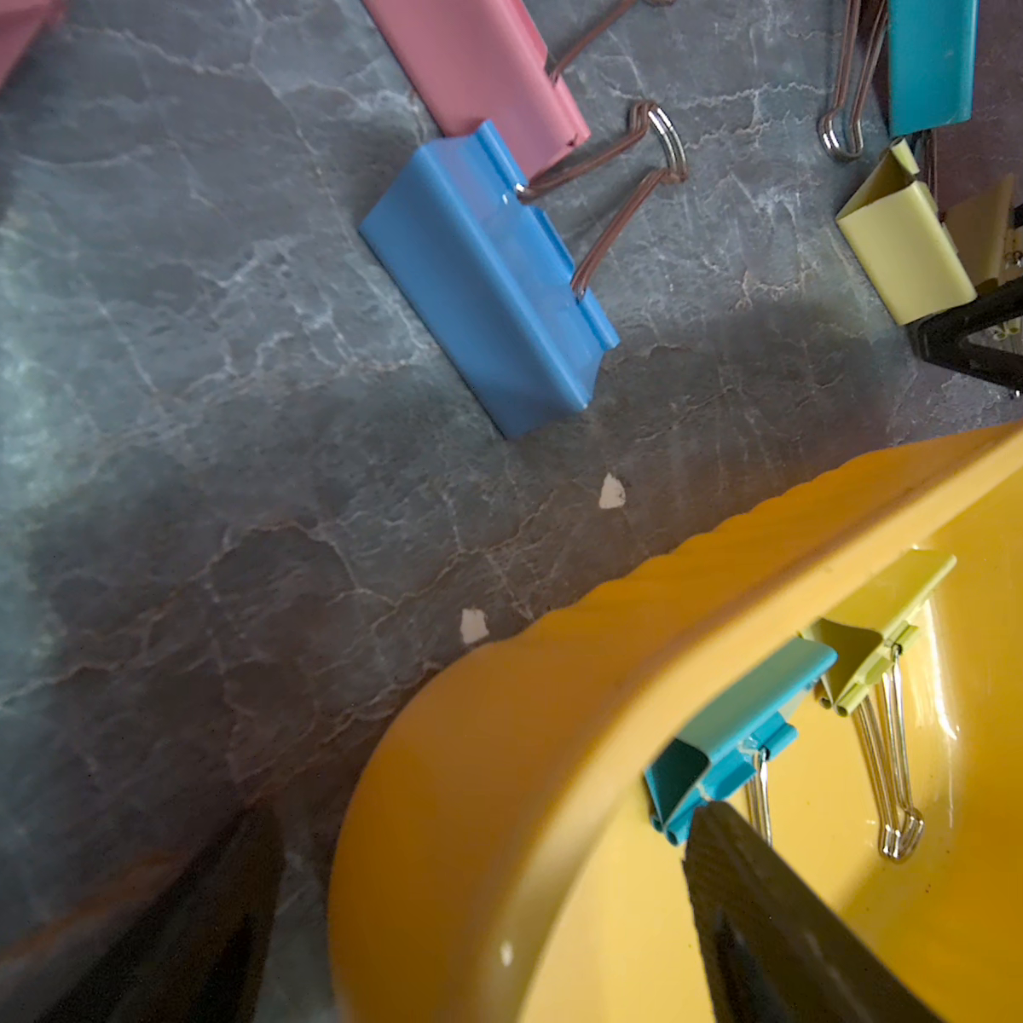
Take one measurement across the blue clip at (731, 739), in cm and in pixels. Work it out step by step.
Actual size ≈ 5.9 cm
Endpoints: (652, 813), (831, 648)
Size in pixels = sqrt((831 - 652)^2 + (813 - 648)^2) = 243 px
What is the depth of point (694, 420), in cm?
16.0
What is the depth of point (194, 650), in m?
0.095
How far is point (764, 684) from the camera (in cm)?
13.7
